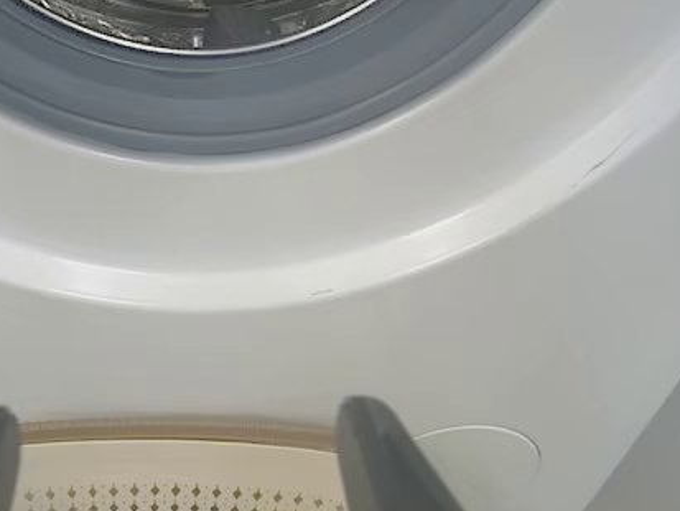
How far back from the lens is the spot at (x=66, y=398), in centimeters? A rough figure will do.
Approx. 42 centimeters
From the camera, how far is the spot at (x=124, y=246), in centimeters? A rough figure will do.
Approx. 38 centimeters
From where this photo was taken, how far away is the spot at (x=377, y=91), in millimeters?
Approx. 348 millimeters
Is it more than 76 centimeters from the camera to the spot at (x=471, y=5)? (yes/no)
No
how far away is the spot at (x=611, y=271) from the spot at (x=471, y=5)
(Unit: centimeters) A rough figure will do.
Approx. 16 centimeters
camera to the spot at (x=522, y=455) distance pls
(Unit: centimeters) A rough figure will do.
Approx. 52 centimeters
